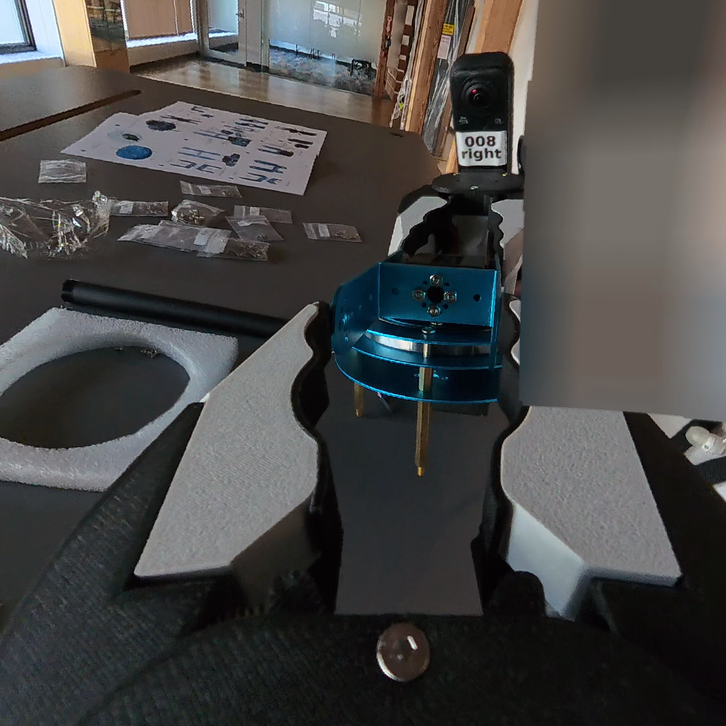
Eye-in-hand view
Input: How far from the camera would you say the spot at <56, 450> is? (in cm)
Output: 22.6 cm
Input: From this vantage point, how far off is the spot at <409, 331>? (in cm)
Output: 18.0 cm
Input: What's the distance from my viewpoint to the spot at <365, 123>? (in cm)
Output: 105.7 cm
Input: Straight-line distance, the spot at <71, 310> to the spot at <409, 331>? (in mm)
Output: 241 mm
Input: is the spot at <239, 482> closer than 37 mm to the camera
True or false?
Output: false
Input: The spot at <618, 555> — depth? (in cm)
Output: 6.0 cm
